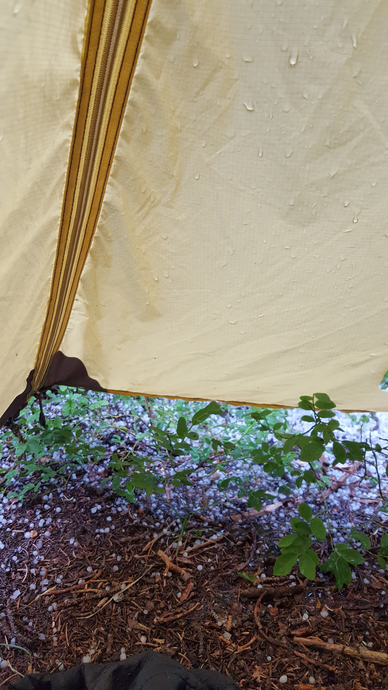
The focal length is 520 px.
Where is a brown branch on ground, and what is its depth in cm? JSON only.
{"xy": [270, 591], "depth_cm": 58.4}
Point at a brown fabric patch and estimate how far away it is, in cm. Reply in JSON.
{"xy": [70, 374], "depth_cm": 62.4}
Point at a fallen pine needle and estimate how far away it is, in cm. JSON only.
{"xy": [112, 597], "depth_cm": 58.8}
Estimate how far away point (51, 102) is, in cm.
40.5
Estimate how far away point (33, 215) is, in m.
0.452
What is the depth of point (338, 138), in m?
0.423
